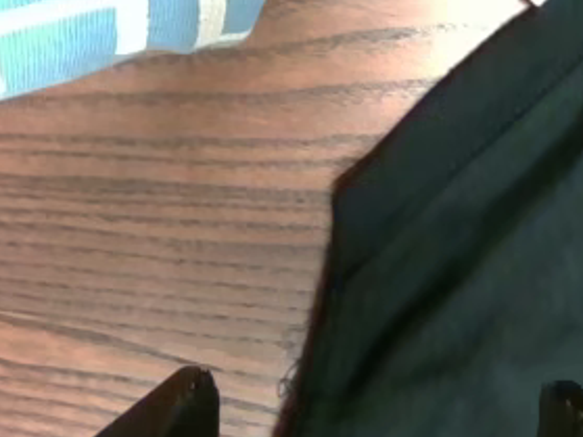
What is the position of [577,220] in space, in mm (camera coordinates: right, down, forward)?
(81, 1, 185)

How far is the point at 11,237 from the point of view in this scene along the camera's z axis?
19.8cm

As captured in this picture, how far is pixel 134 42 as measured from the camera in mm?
126

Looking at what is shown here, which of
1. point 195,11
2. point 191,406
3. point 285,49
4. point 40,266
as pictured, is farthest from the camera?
point 40,266

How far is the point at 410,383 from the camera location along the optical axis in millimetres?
201

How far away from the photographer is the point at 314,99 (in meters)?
0.181

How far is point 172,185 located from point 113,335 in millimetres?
47

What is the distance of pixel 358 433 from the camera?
8.13 inches

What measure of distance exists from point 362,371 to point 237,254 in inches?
1.98

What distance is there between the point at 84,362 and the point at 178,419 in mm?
132

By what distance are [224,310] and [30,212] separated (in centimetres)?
5.9

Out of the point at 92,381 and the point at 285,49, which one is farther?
the point at 92,381

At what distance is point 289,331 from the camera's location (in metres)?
0.199

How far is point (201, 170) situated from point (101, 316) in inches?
2.03

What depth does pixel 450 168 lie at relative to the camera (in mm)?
183

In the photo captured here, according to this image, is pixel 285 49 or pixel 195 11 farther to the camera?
pixel 285 49

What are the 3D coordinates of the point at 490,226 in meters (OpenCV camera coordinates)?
(0.056, 0.002, 0.187)

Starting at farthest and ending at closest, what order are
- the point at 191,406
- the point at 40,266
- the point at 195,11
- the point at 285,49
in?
the point at 40,266 > the point at 285,49 > the point at 195,11 > the point at 191,406

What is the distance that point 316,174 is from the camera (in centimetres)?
18.7

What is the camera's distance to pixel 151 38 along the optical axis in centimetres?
12.6

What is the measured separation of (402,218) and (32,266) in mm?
103

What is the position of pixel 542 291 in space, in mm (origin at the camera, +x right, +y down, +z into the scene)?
(73, 21, 191)
